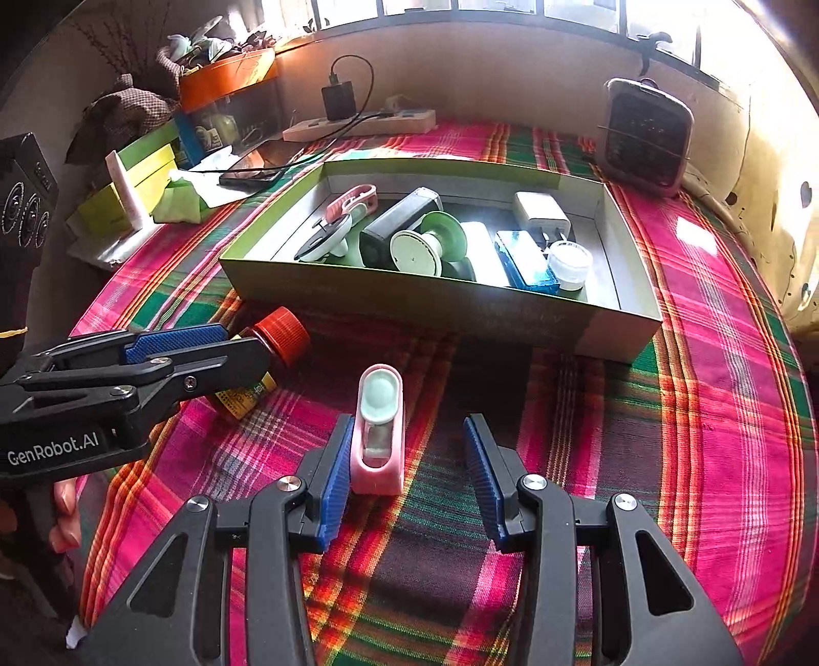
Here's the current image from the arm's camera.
[INFO] grip width for the pink holder at pixel (376, 452): 18 mm
[INFO] depth at the pink holder at pixel (376, 452): 102 mm
[INFO] less depth (the red cap vs the blue case at pixel (521, 257)): The red cap
